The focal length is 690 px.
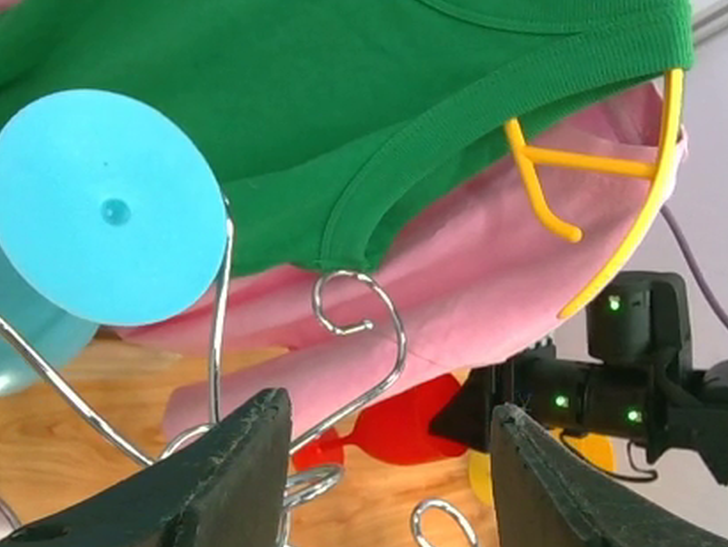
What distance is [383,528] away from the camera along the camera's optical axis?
725 mm

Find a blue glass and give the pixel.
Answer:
(105,209)

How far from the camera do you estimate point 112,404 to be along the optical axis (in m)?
0.556

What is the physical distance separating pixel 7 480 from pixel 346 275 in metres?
0.294

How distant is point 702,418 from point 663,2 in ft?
0.964

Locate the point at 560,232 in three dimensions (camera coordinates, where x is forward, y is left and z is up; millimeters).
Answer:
(290, -83, 17)

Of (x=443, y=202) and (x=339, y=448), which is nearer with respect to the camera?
(x=443, y=202)

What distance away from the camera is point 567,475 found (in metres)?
0.096

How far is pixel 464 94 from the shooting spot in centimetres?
30.9

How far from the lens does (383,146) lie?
1.068 feet

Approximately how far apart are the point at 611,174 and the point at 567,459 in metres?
0.227

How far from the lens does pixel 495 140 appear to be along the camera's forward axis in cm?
31.9

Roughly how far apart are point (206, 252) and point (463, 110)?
14.2 centimetres

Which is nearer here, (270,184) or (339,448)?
(270,184)

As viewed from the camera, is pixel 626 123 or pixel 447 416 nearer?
pixel 626 123

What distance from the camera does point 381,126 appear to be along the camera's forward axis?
0.337 meters

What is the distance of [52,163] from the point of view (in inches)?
8.00

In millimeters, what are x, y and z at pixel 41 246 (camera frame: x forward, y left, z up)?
(196, 90, 7)
